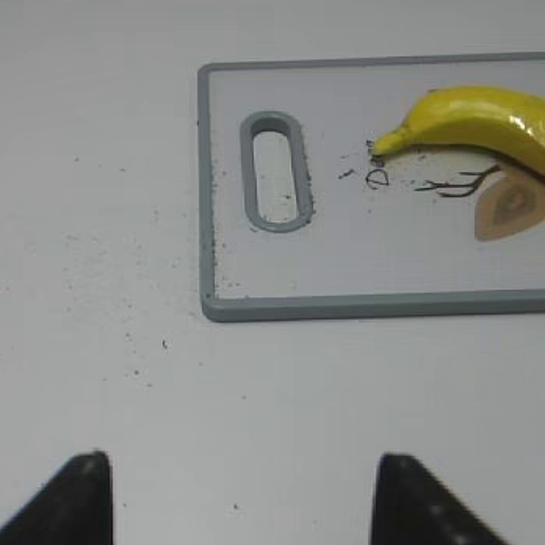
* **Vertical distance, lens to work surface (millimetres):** 327
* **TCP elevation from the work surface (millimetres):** 213
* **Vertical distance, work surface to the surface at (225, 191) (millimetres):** 0
